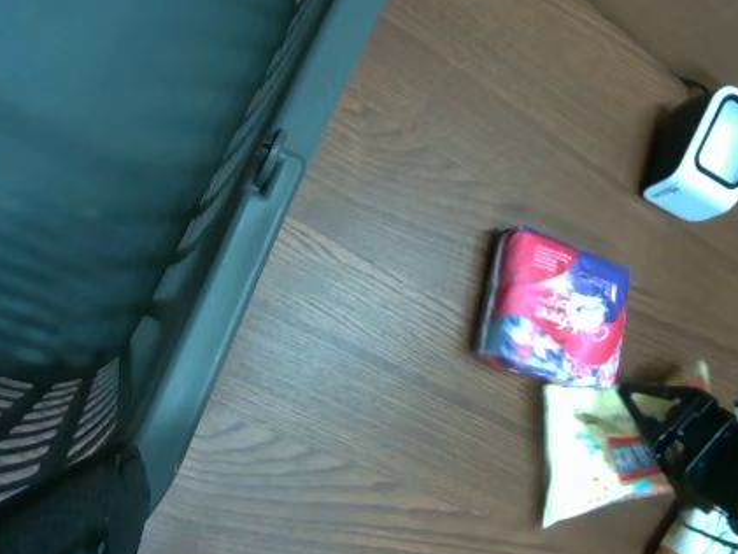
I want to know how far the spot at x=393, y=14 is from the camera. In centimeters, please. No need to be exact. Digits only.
52
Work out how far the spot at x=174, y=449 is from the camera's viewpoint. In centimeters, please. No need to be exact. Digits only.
18
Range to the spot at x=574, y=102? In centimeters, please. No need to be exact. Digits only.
58
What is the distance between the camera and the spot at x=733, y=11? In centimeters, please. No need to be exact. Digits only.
52
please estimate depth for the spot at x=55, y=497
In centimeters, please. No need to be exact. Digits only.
8
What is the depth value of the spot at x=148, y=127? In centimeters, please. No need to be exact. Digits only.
43
